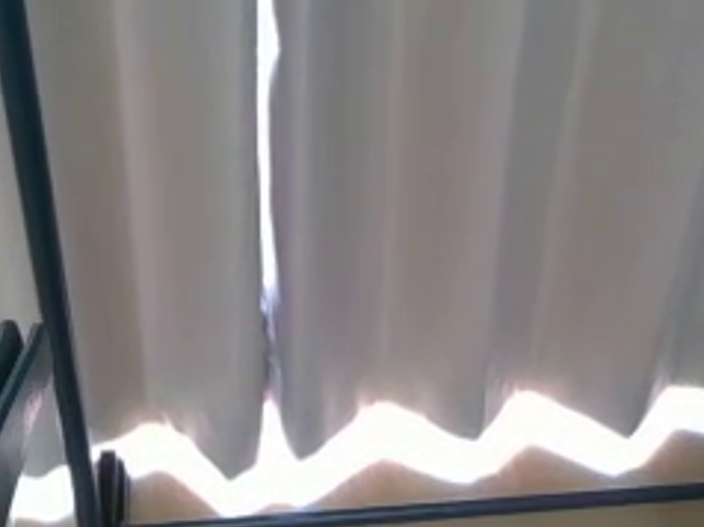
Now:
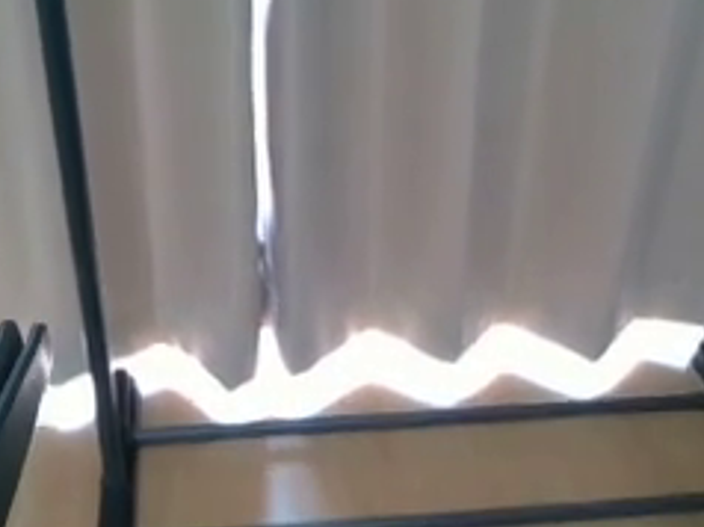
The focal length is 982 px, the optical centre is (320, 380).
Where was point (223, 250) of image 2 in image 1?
[221, 316]
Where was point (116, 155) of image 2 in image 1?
[99, 225]
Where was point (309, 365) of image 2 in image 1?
[316, 446]
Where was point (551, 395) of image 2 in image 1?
[581, 473]
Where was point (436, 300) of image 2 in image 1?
[455, 367]
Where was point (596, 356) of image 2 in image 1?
[629, 430]
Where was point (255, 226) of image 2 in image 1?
[258, 294]
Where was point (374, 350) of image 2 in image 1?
[387, 426]
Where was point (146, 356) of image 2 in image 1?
[134, 438]
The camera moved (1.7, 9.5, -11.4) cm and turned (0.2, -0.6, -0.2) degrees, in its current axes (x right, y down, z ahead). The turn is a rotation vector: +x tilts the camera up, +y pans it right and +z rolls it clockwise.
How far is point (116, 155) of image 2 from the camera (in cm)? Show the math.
Same point in image 1: (99, 225)
Lens distortion: small
With the camera's turn undone = (99, 225) rotated by (-0.2, 0.6, 0.2) degrees = (110, 228)
Disparity in y = 228 - 155 = 73 px
Pixels from centre = 228 - 380 = -152 px
Depth = (focal length * move down - pixels from centre * move ahead) / disparity = (982 * 9.5 - (-152) * (-11.4)) / 73 = (9329 - 1732.8) / 73 = 7596.2 / 73 = 104.1 cm
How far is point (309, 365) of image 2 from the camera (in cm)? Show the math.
Same point in image 1: (316, 446)
Lens distortion: small
With the camera's turn undone = (316, 446) rotated by (-0.2, 0.6, 0.2) degrees = (326, 449)
Disparity in y = 449 - 365 = 84 px
Pixels from centre = 449 - 380 = 69 px
Depth = (focal length * move down - pixels from centre * move ahead) / disparity = (982 * 9.5 - 69 * (-11.4)) / 84 = (9329 - (-786.6)) / 84 = 10115.6 / 84 = 120.4 cm
